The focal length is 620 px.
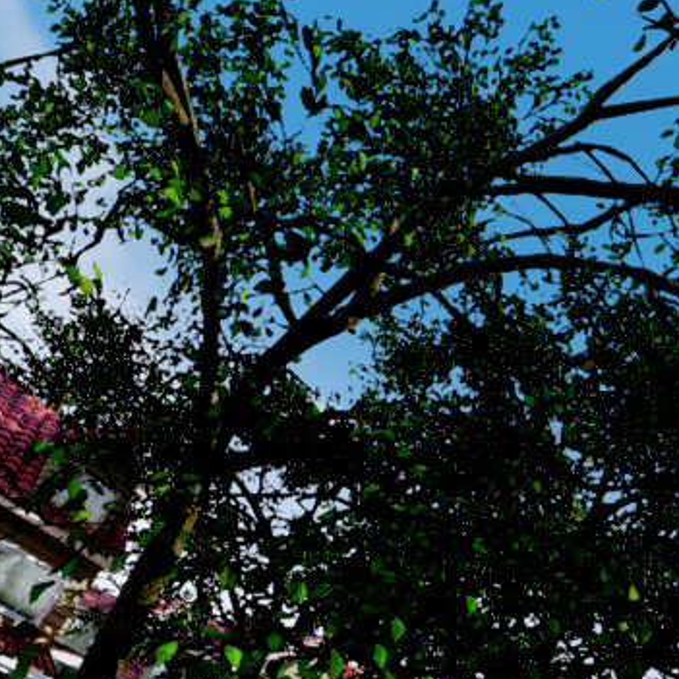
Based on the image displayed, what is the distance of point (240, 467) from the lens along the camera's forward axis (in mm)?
11493

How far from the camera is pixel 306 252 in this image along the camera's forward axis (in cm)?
500

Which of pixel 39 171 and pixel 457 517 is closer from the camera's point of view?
pixel 39 171

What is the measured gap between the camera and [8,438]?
16.4 metres

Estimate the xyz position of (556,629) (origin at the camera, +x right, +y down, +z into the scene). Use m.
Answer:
(1.56, 2.09, 4.12)

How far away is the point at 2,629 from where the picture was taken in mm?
13743

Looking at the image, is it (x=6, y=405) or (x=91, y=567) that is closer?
(x=91, y=567)

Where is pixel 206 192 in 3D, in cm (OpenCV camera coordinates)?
(-111, -119, 554)

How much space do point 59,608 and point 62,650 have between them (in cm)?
2616

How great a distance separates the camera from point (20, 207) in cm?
353

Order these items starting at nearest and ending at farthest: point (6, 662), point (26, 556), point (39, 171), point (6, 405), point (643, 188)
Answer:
point (39, 171) → point (643, 188) → point (6, 662) → point (26, 556) → point (6, 405)

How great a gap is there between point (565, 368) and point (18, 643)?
13.6m

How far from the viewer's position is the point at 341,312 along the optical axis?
849 cm

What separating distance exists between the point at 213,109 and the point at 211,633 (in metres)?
5.10

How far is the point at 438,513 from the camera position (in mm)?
4974

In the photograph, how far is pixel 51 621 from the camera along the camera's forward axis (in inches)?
582

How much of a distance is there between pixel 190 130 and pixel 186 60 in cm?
506

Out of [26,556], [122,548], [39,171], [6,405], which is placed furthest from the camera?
[6,405]

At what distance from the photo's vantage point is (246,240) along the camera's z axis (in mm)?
4919

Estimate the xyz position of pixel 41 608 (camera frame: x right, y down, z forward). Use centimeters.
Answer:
(-734, 672, 1478)

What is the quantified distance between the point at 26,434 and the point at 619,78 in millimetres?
16325

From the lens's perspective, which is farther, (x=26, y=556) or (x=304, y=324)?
(x=26, y=556)

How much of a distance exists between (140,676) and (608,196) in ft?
120
